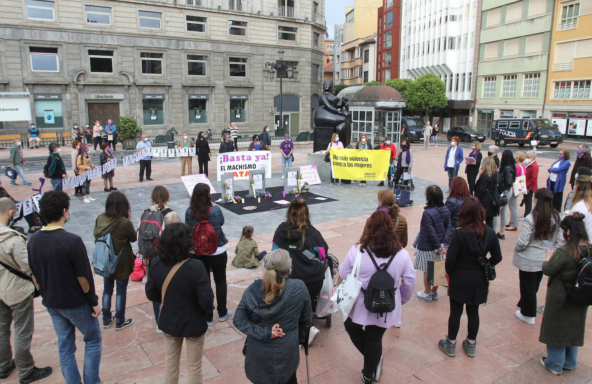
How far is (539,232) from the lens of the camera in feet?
16.6

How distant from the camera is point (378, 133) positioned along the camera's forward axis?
90.1ft

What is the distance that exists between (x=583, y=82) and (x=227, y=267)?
3866cm

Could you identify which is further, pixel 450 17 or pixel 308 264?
pixel 450 17

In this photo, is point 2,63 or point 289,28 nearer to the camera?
point 2,63

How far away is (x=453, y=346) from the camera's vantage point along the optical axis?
4727 millimetres

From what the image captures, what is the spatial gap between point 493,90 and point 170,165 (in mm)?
37749

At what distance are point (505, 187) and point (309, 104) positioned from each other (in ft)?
118

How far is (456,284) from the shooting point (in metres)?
4.54

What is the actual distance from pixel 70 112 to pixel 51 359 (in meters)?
31.6

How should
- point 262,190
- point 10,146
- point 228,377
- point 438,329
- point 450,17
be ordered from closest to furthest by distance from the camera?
point 228,377
point 438,329
point 262,190
point 10,146
point 450,17

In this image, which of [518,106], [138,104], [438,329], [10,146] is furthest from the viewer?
[518,106]

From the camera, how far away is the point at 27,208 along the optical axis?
7887 millimetres

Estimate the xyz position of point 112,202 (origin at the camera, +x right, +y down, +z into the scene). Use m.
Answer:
(-2.08, 0.11, 4.79)

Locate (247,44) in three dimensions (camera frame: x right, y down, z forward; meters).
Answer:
(-4.46, -13.42, 38.62)

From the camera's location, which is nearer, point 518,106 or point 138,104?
point 138,104

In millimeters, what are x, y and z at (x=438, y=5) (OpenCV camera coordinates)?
(17392, -22813, 51719)

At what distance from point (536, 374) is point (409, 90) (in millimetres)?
46455

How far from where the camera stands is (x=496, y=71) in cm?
4406

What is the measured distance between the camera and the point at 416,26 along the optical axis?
189 feet

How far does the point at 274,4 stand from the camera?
131ft

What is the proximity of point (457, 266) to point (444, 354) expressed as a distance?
42.3 inches

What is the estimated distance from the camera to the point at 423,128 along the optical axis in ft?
108
